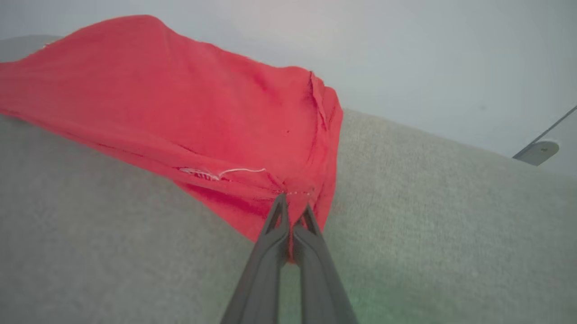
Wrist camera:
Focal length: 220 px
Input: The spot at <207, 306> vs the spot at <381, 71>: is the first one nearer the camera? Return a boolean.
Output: true
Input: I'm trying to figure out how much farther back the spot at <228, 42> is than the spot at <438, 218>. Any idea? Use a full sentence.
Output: With the spot at <438, 218> set to zero depth, the spot at <228, 42> sits at 23.9 cm.
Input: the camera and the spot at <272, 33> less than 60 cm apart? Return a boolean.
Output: true
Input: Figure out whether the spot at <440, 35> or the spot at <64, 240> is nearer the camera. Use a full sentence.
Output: Comparing the spot at <64, 240> and the spot at <440, 35>, the smaller distance from the camera belongs to the spot at <64, 240>.
